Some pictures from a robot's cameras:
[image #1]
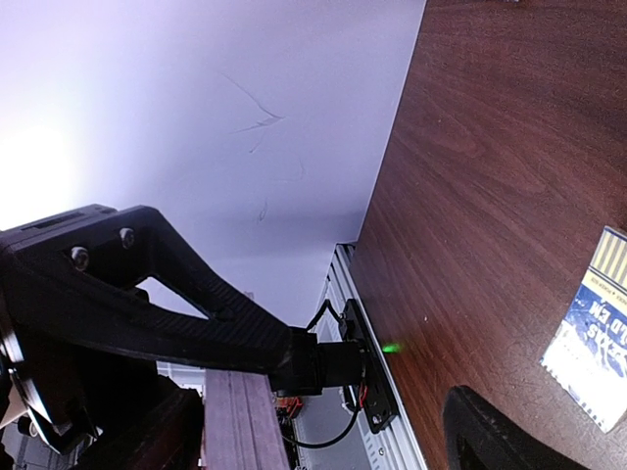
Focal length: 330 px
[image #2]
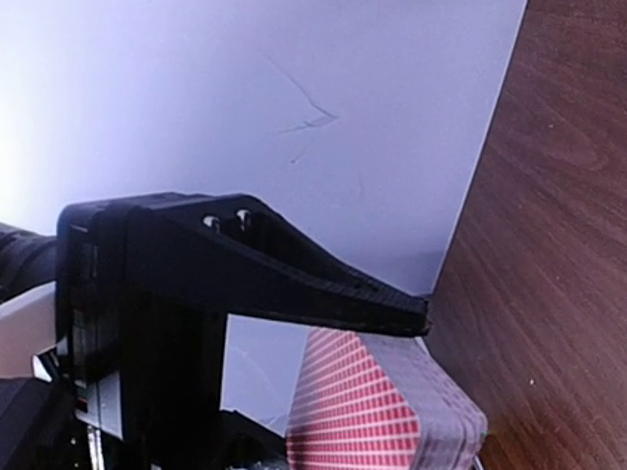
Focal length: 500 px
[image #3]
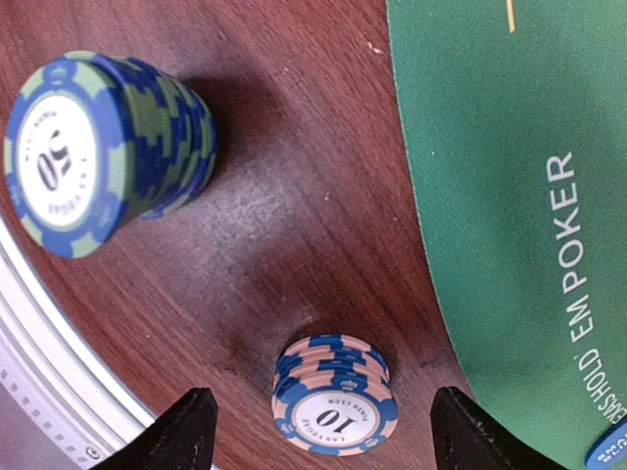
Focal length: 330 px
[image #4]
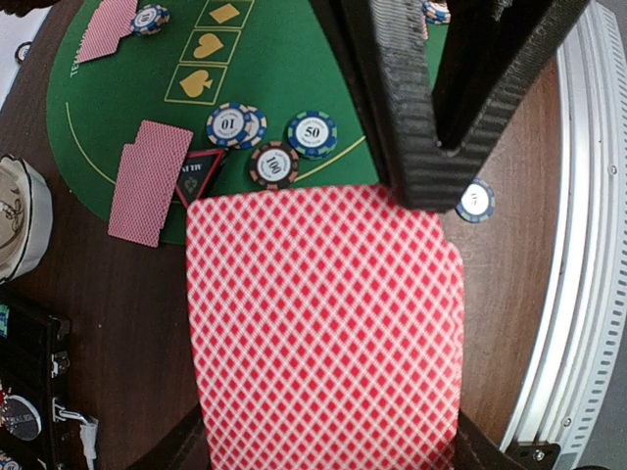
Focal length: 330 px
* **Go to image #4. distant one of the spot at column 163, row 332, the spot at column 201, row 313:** the spot at column 163, row 332
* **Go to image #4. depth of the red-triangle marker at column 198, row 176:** 25.8 cm
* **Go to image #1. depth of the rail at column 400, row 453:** 32.0 cm
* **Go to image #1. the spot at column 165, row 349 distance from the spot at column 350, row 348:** 37.7 cm
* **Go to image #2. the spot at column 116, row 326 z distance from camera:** 12.7 cm
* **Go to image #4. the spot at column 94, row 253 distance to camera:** 27.1 cm
